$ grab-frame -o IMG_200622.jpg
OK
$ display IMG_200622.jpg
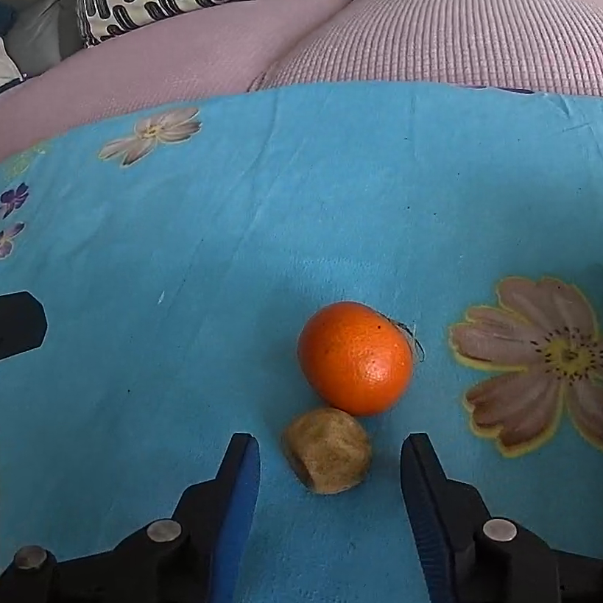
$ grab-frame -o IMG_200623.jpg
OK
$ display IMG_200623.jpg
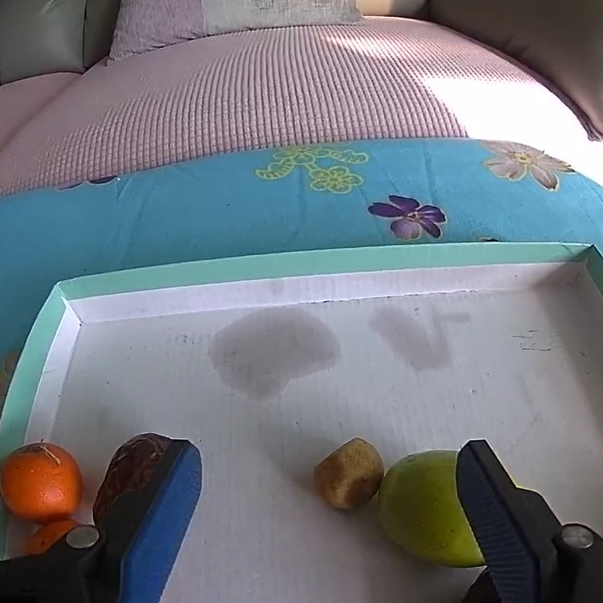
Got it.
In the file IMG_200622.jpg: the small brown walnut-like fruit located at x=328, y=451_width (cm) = 2
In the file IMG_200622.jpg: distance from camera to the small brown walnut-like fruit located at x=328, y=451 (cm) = 12
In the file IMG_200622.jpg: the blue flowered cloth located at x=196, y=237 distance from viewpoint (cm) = 21
